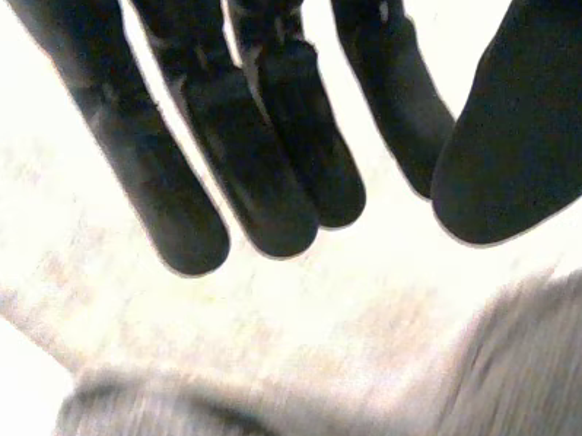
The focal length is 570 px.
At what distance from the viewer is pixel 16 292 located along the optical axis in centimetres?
44.6

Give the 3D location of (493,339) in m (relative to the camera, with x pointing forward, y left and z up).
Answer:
(0.144, -0.053, -0.032)

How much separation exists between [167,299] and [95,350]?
0.213 feet

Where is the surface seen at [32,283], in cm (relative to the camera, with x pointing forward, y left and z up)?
(44.7, 19.3, -5.0)

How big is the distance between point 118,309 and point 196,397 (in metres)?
0.303

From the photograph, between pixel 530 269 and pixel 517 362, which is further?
pixel 530 269

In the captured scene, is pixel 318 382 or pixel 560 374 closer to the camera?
pixel 560 374

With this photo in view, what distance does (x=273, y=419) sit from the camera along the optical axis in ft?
0.529

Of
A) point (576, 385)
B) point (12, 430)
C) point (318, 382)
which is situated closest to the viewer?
point (576, 385)

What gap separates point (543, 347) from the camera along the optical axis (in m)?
0.128

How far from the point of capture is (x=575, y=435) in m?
0.109

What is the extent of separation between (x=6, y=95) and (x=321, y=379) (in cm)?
32.6

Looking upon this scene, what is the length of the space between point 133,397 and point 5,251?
0.337 meters

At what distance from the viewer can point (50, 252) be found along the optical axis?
0.450m

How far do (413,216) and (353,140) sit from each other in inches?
3.10

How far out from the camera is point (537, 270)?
458 millimetres

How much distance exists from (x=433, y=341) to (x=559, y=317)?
1.085ft

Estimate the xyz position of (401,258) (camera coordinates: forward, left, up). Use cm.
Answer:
(45.8, -9.0, -3.3)

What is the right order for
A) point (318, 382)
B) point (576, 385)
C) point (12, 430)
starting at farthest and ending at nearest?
1. point (318, 382)
2. point (12, 430)
3. point (576, 385)

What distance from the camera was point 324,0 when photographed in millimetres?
482

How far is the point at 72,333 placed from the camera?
44.4 centimetres

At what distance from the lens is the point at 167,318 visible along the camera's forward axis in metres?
0.447
